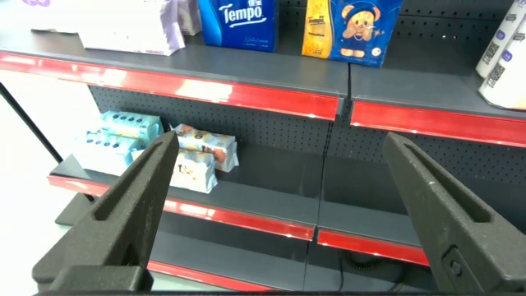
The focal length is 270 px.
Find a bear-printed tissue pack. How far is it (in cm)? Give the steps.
Location: (349, 25)
Opposite edges: (306, 24), (390, 33)
Size in the image = √((390 - 306)² + (33 - 24)²) = 84 px
Physical size ≈ 15.0 cm
Depth = focal length × physical size / size in the image = 270 × 15.0 / 84 = 48.2 cm
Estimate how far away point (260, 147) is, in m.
0.91
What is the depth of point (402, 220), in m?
0.72
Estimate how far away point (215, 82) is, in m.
0.46
